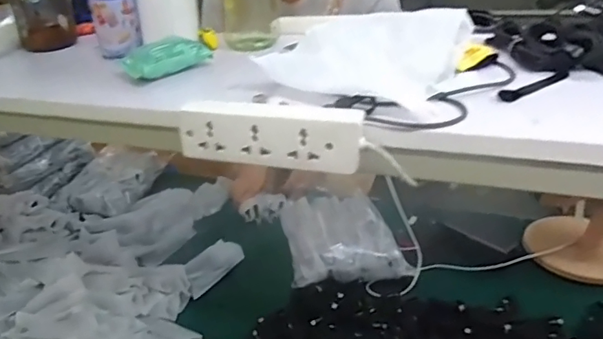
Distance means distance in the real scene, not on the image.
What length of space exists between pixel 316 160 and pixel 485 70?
0.22 metres

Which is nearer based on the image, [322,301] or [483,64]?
[483,64]

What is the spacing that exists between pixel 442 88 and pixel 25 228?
0.88 m

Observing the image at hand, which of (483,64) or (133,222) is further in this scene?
(133,222)

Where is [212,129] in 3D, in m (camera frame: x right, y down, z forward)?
(-0.085, -0.038, 0.454)

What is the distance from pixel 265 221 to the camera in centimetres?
113.3

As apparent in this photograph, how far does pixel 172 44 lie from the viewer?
0.56 m

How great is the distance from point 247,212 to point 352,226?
0.25m

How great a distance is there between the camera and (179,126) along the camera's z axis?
45.9 cm

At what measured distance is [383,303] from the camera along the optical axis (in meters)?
0.90

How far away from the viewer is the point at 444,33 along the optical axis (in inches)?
21.71

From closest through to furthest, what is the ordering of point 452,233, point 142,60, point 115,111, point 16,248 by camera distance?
point 115,111 < point 142,60 < point 16,248 < point 452,233

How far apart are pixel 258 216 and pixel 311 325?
0.36 meters

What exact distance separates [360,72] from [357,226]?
55.2 cm

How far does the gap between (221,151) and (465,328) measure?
0.55 m

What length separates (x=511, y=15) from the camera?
2.57 meters

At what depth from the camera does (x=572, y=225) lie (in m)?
1.05

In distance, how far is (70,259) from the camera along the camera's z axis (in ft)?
2.72

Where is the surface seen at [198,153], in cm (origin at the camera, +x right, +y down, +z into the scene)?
(-10.2, -1.5, 46.5)

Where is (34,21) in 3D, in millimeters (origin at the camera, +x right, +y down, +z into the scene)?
(-409, -228, 702)

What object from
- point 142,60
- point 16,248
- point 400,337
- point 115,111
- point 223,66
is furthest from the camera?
point 16,248

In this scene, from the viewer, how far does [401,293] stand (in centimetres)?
92.8

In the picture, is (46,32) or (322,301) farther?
(322,301)
